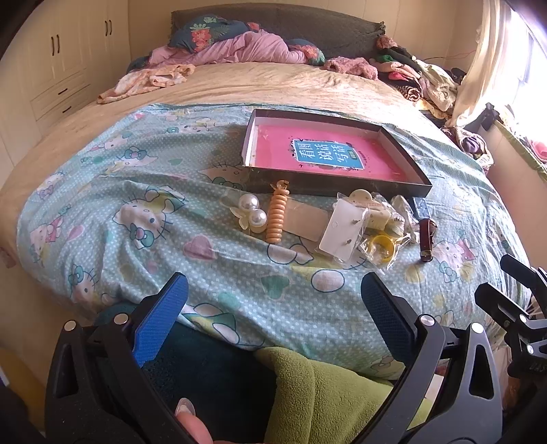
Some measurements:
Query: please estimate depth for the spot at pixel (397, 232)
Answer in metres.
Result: 0.237 metres
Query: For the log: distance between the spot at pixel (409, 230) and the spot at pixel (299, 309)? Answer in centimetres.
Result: 18.7 centimetres
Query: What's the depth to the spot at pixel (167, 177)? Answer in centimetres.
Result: 26.9 centimetres
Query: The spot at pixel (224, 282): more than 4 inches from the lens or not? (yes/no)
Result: yes
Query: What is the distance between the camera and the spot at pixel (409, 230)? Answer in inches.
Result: 9.8 inches
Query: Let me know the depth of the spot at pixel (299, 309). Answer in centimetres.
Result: 19.5 centimetres
